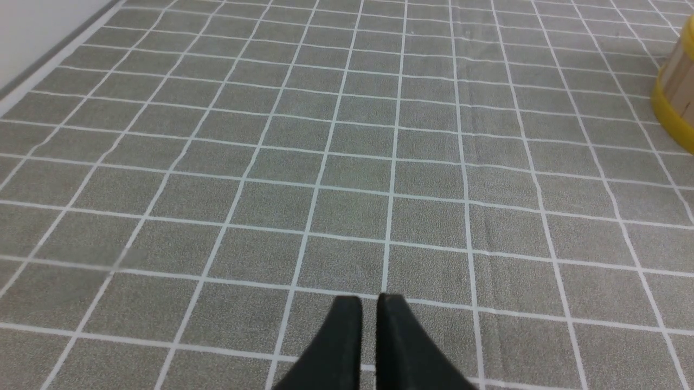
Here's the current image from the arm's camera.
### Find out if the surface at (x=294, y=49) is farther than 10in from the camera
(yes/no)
yes

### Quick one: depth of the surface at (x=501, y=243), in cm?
28.5cm

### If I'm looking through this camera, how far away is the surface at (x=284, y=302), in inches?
9.8in

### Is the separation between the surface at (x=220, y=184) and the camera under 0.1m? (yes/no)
no

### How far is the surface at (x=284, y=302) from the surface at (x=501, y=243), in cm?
12.9cm

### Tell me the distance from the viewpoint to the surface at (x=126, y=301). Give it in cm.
24.3cm

